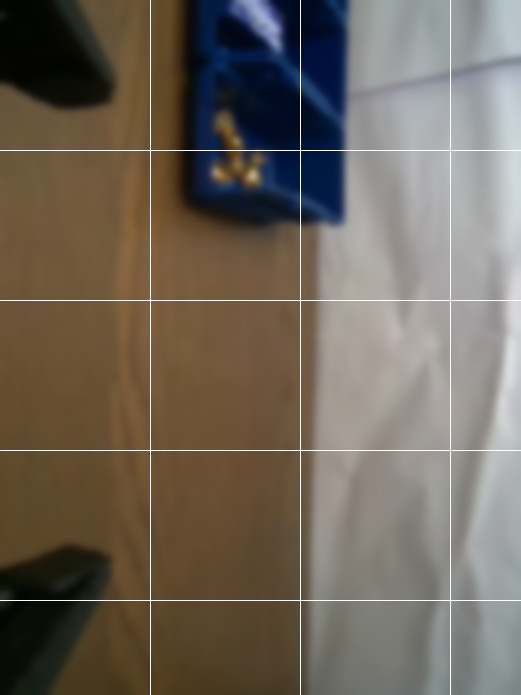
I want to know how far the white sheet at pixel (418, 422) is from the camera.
Maybe 54.6 cm.
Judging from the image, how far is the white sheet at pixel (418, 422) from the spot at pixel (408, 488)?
I'd say 8.0 cm.
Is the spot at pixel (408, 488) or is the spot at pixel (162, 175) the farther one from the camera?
It would be the spot at pixel (408, 488).
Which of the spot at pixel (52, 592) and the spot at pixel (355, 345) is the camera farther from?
The spot at pixel (355, 345), I'd say.
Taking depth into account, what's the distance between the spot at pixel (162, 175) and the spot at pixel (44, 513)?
Straight line: 24.3 cm.
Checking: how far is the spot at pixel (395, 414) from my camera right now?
The spot at pixel (395, 414) sits about 55.9 cm away.
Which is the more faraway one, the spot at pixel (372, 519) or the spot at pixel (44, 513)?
The spot at pixel (372, 519), it's more distant.
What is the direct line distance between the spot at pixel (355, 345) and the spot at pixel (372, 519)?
Looks like 21.2 cm.
